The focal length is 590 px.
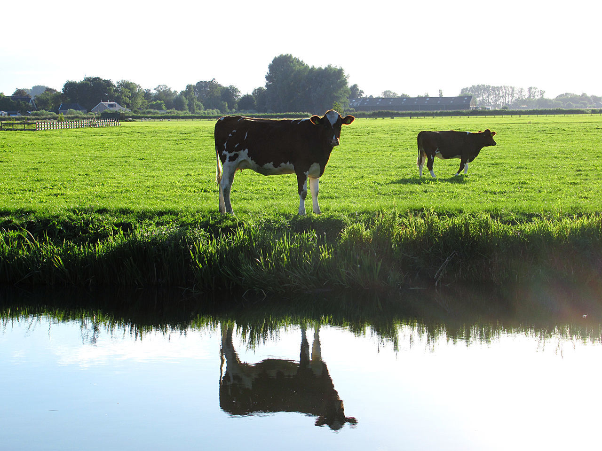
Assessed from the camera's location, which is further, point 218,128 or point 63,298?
point 218,128

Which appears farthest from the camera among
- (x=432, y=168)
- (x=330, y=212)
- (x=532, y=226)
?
(x=432, y=168)

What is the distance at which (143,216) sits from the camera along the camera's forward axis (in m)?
12.2

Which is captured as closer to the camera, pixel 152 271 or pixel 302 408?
pixel 302 408

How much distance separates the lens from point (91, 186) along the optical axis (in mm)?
16438

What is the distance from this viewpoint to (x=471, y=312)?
8.68 metres

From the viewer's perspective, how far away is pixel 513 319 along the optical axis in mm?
8445

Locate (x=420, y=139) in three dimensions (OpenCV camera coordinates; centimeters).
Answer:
(375, -271, 1853)

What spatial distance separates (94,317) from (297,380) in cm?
383

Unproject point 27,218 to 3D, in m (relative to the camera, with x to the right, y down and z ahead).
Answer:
(-5.56, -0.15, 11.97)

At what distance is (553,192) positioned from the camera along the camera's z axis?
14.4m

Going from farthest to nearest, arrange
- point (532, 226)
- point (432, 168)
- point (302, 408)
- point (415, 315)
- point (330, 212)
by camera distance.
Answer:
point (432, 168) → point (330, 212) → point (532, 226) → point (415, 315) → point (302, 408)

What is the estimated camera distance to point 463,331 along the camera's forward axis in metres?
7.98

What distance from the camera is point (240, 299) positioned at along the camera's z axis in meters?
9.58

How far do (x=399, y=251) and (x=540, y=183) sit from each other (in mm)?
7886

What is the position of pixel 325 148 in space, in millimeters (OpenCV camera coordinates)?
(492, -1531, 11742)

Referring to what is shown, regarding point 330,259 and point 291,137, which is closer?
point 330,259

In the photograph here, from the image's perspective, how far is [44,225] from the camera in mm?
11688

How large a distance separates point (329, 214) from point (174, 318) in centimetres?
415

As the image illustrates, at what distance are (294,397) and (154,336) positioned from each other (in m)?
2.79

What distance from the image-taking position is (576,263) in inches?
378

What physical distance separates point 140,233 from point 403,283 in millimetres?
4661

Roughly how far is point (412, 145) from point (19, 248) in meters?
21.2
